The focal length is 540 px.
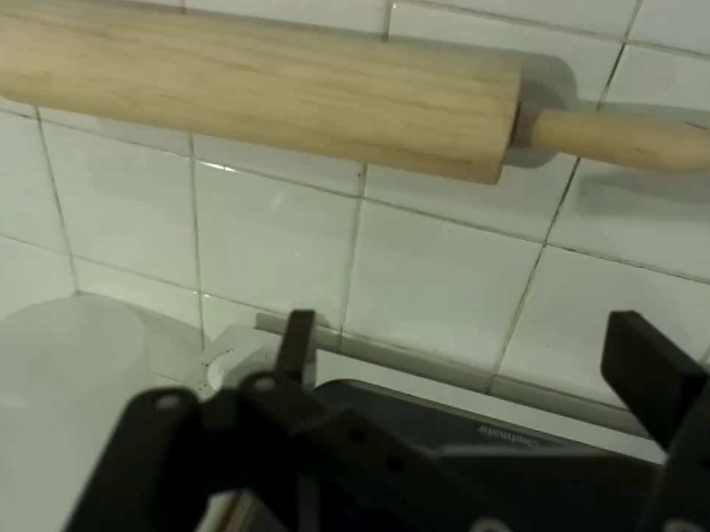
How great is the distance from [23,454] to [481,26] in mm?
405

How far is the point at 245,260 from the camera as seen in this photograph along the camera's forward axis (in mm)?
382

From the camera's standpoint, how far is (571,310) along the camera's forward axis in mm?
335

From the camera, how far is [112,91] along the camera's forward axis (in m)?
0.269

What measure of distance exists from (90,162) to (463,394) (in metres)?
0.303

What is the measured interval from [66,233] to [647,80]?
397mm

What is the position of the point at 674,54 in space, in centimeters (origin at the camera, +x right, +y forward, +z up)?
(14.6, 24.7, 9.7)

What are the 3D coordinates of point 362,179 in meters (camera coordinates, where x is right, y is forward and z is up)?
(0.005, 0.323, 0.052)

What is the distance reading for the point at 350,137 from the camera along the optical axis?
0.248 metres

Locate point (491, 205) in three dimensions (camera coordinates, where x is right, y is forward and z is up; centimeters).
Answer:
(7.8, 31.0, 3.5)

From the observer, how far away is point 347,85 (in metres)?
0.242

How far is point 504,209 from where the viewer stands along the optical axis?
0.310 m

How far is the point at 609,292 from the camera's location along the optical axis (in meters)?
0.321

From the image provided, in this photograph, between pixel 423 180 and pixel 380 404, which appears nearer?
pixel 423 180

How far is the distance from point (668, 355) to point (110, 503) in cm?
12.1

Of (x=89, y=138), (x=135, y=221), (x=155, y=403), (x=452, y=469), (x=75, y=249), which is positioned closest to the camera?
(x=452, y=469)

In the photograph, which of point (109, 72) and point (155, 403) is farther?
point (109, 72)

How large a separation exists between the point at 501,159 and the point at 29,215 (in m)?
0.360

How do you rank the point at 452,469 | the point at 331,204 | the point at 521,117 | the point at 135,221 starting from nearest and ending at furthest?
the point at 452,469, the point at 521,117, the point at 331,204, the point at 135,221

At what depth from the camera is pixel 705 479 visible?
0.079m

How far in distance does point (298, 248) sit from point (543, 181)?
0.160m

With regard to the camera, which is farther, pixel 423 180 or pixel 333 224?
pixel 333 224

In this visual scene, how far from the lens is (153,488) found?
3.35 inches
